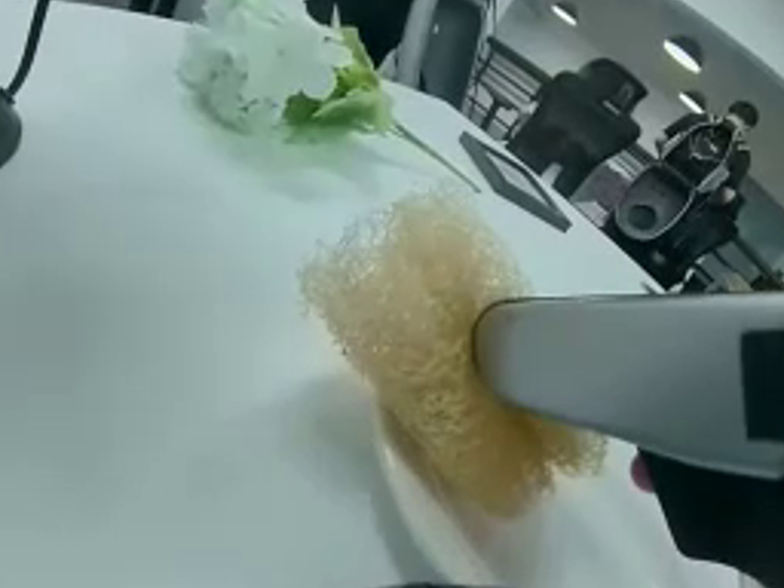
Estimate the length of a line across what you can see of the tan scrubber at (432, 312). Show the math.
True size ≈ 8.9 cm
Edge pixels: (368, 219), (550, 484)
Size in pixels = √((550 - 368)² + (484 - 219)²) = 321 px
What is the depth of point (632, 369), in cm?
8.2
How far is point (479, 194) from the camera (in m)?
0.413
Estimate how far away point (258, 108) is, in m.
0.229
